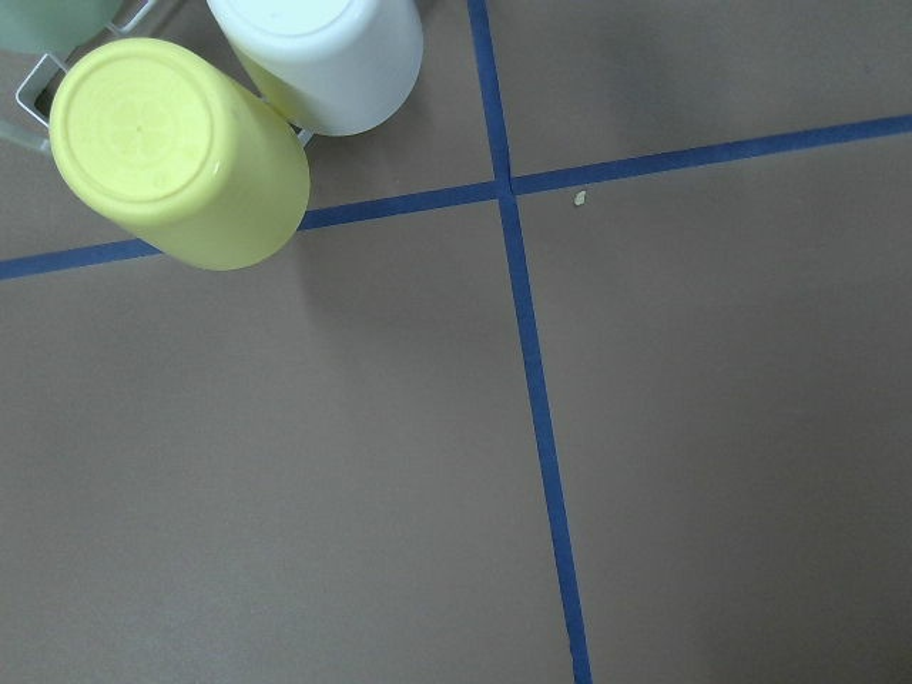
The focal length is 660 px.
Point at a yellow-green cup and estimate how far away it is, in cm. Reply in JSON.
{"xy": [163, 143], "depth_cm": 20.1}
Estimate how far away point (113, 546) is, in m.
0.367
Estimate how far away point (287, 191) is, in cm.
25.7
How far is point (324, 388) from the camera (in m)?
0.364
